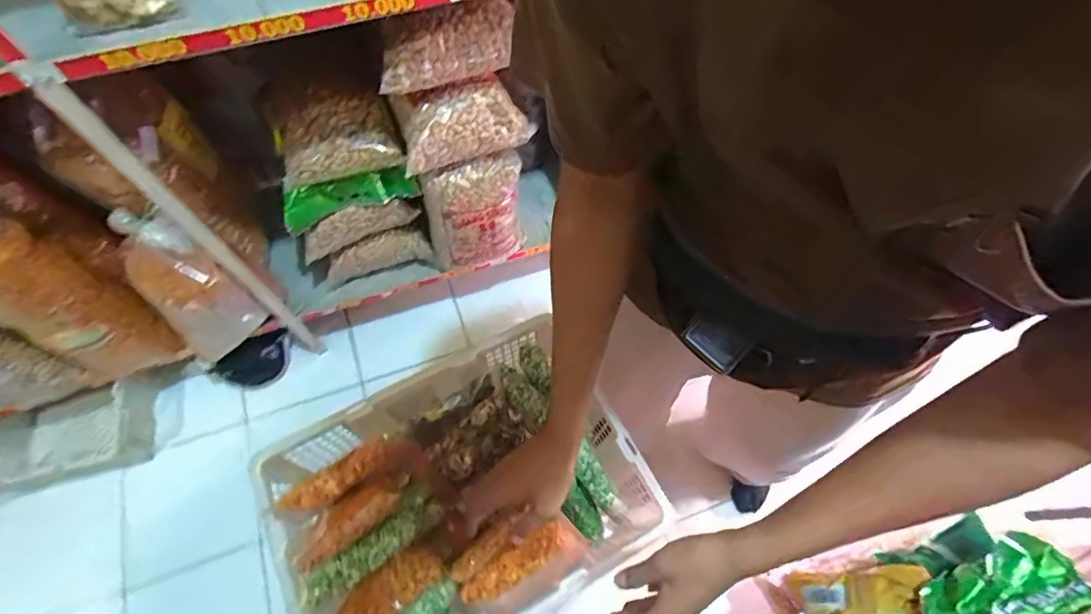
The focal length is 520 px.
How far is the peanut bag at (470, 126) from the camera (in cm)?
92.9
